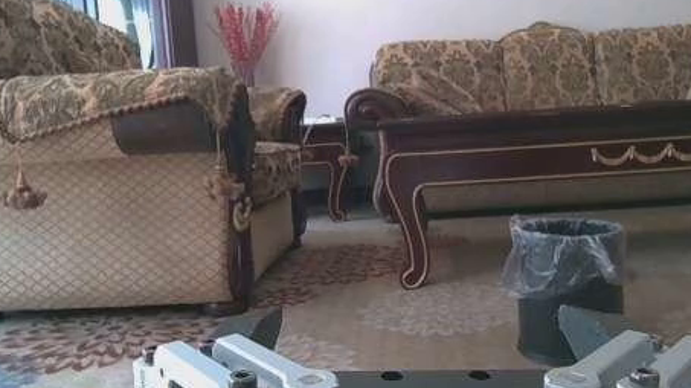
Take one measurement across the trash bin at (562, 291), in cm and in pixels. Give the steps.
Physical size ≈ 22.1 cm
Edges: (509, 289), (622, 294)
Apparent size = √((622 − 509)² + (294 − 289)²) = 113 px
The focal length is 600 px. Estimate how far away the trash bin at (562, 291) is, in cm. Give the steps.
Distance = focal length × physical size ÷ apparent size = 600 × 22.1 ÷ 113 = 117.3 cm
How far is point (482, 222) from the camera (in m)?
2.880
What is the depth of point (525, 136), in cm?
176.3
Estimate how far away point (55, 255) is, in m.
1.621
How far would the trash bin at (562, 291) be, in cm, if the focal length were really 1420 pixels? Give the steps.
Distance = focal length × physical size ÷ apparent size = 1420 × 22.1 ÷ 113 = 277.7 cm
